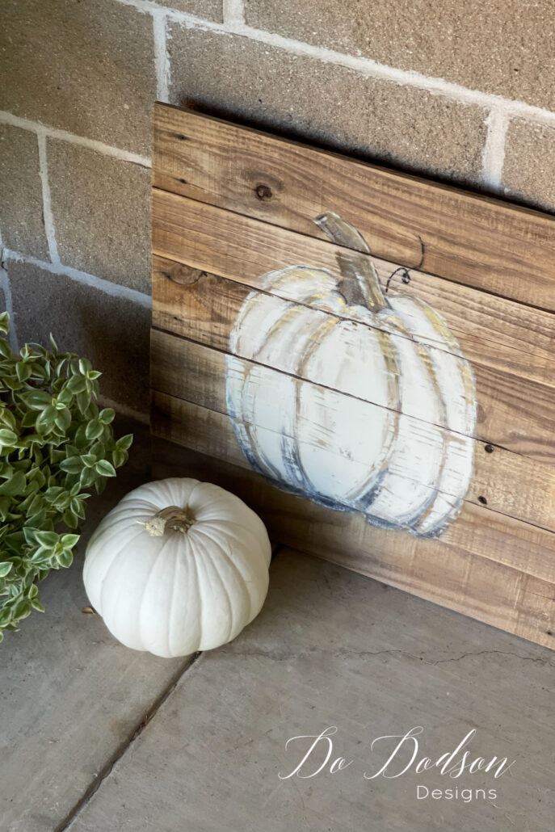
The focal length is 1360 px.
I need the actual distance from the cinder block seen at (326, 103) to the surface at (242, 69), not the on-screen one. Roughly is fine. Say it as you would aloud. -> Eleven centimetres
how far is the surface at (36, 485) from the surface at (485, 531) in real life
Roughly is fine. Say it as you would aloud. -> Fifty-six centimetres
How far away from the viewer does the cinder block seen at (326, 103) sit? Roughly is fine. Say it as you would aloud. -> One hundred sixty centimetres
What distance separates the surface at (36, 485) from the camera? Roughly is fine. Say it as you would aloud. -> One hundred sixty-five centimetres
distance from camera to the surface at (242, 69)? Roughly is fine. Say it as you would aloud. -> One hundred sixty-three centimetres
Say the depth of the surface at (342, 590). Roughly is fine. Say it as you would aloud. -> One hundred eighty-two centimetres
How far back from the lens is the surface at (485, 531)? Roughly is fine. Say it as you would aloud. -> One hundred seventy centimetres
